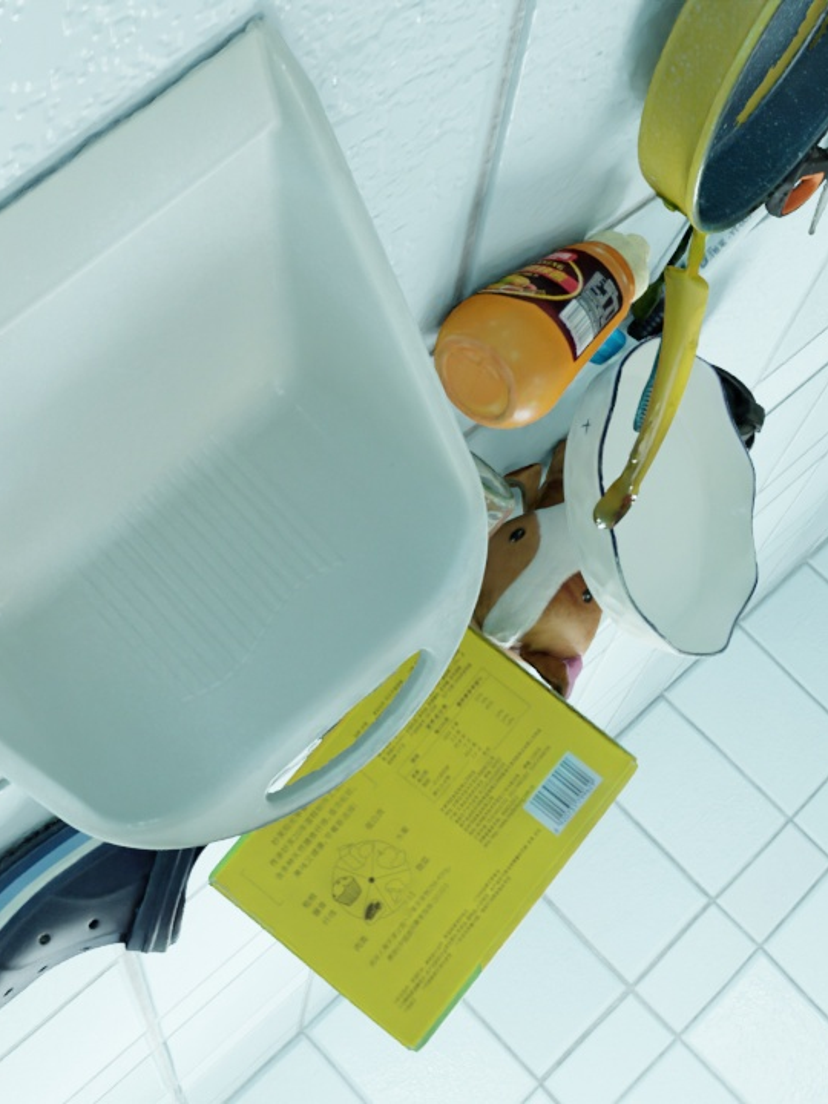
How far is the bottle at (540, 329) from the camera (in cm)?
70.7
